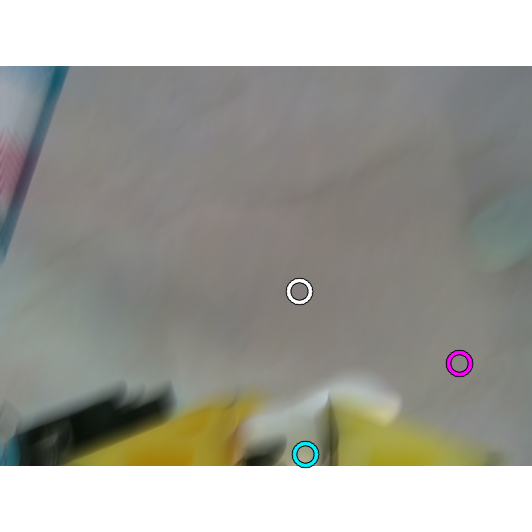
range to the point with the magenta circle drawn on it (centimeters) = 31
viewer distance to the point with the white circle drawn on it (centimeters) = 38
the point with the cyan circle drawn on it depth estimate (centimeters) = 9
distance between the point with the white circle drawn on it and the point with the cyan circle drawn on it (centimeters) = 29
